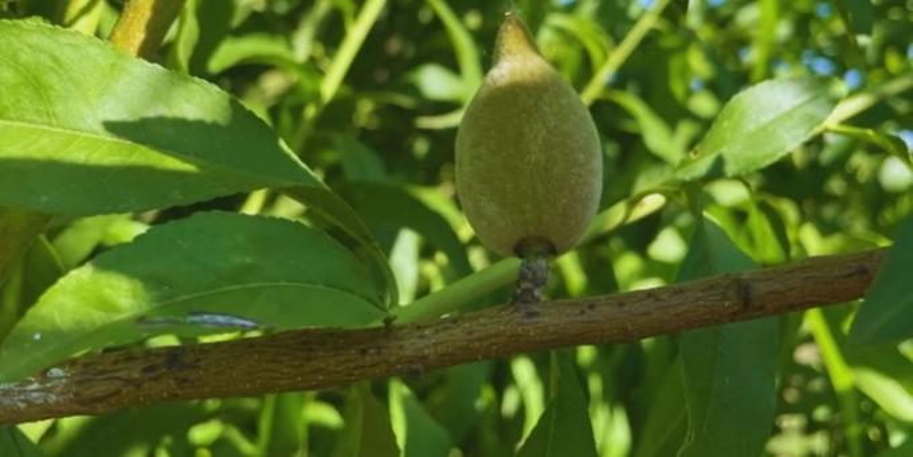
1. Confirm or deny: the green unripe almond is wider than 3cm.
No
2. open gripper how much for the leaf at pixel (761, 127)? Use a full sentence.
To fit around the leaf at pixel (761, 127), the fingers should spread 1.2cm.
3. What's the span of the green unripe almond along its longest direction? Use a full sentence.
Tip to tip, the green unripe almond measures about 3.3cm.
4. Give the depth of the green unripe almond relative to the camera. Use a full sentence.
The depth of the green unripe almond is 32.9cm.
